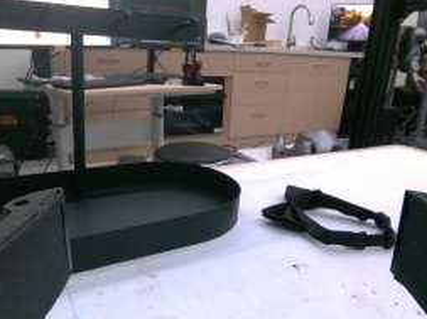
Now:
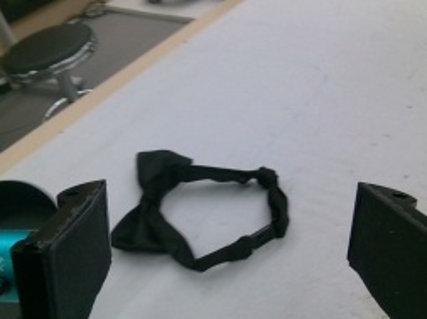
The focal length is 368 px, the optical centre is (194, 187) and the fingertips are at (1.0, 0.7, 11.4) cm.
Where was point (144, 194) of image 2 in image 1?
[292, 199]
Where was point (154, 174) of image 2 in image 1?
[301, 193]
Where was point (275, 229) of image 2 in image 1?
[384, 240]
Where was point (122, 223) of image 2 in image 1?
[274, 206]
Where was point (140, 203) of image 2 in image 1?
[289, 201]
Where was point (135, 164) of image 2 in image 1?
[286, 188]
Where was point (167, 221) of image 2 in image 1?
[307, 214]
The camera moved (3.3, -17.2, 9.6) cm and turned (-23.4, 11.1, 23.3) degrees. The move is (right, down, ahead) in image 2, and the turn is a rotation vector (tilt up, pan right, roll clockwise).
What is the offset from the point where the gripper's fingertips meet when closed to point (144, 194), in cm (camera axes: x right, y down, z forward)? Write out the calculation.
Same point in image 1: (292, 199)
Lens distortion: small
With the camera's turn undone = (292, 199) rotated by (23.4, -11.1, -23.3) degrees = (190, 19)
Parallax in y = 19 - 194 = -175 px
Pixels from centre = 19 - 187 = -168 px
Depth = (focal length × move down - pixels from centre × move ahead) / parallax = (368 × (-17.2) - (-168) × 9.6) / (-175) = (-6329.6 - (-1612.8)) / (-175) = -4716.8 / (-175) = 27.0 cm
Right of the camera = (x - centre x) × depth / focal length = (144 - 194) × 27.0 / 368 = -3.7 cm
Down from the camera = (y - centre y) × depth / focal length = (194 - 187) × 27.0 / 368 = 0.5 cm
From the fingertips = (right, down, depth) - fingertips = (-3.7, 0.5, 27.0) - (1.0, 0.7, 11.4) = (-4.7, -0.2, 15.6) cm
Between the fingers? no
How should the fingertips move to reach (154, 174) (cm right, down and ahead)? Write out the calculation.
Same point in image 1: (301, 193)
Lens distortion: small
With the camera's turn undone = (301, 193) rotated by (23.4, -11.1, -23.3) degrees = (196, 9)
Parallax in y = 9 - 174 = -165 px
Pixels from centre = 9 - 187 = -178 px
Depth = (focal length × move down - pixels from centre × move ahead) / parallax = (368 × (-17.2) - (-178) × 9.6) / (-165) = (-6329.6 - (-1708.8)) / (-165) = -4620.8 / (-165) = 28.0 cm
Right of the camera = (x - centre x) × depth / focal length = (154 - 194) × 28.0 / 368 = -3.0 cm
Down from the camera = (y - centre y) × depth / focal length = (174 - 187) × 28.0 / 368 = -1.0 cm
From the fingertips = (right, down, depth) - fingertips = (-3.0, -1.0, 28.0) - (1.0, 0.7, 11.4) = (-4.0, -1.7, 16.6) cm
Between the fingers? no
